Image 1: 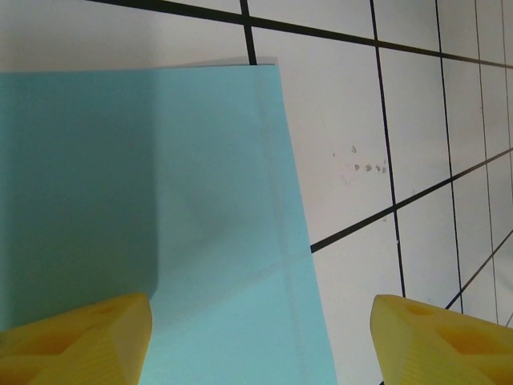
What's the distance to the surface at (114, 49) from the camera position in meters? 0.092
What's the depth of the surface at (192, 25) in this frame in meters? 0.109
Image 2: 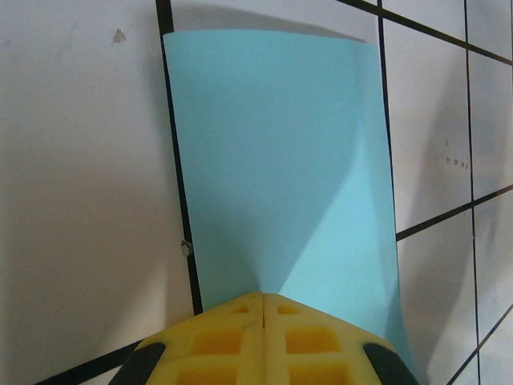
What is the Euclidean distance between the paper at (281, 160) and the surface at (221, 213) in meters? 0.027
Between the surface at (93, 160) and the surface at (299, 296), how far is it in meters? 0.075
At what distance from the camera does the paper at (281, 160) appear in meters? 0.099
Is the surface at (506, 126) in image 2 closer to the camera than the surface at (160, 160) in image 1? No
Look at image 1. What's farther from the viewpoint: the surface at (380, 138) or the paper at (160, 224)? surface at (380, 138)
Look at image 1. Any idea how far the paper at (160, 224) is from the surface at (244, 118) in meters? 0.052
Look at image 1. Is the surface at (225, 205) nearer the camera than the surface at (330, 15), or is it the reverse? surface at (225, 205)
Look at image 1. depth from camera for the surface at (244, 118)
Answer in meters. 0.123
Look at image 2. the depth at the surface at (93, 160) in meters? 0.068
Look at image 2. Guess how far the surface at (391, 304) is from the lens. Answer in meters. 0.141
